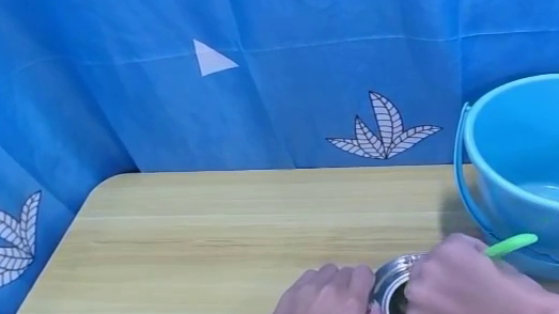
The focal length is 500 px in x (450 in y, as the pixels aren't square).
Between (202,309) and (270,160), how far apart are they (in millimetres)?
242

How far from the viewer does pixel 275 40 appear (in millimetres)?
574

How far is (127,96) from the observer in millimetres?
677

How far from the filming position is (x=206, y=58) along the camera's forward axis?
61.8cm

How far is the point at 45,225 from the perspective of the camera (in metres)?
0.74

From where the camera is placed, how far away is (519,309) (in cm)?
29.4

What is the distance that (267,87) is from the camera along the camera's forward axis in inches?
25.06

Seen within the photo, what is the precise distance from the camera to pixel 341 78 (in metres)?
0.60

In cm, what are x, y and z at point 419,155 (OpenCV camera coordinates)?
(19.2, -0.3, 67.4)

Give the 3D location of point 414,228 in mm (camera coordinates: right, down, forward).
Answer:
(166, 99, 607)

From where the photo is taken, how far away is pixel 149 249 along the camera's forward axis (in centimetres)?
67.8

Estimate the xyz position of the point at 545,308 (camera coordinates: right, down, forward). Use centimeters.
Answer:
(16.3, 10.4, 28.7)

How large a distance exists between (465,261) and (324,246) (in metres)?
0.30

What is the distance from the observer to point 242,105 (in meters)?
0.67
